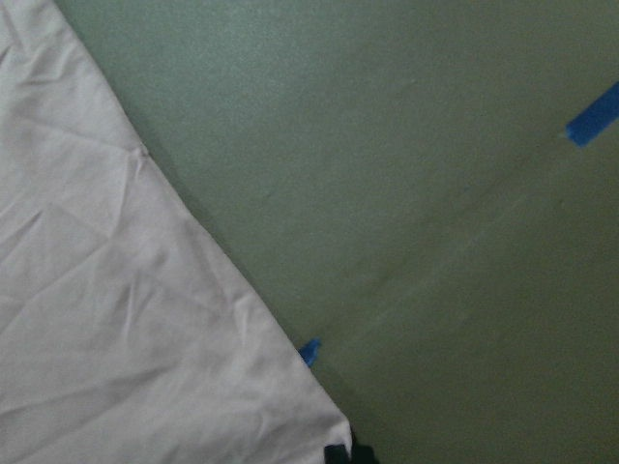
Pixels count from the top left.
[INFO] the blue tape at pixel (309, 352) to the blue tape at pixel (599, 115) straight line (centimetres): 14.1
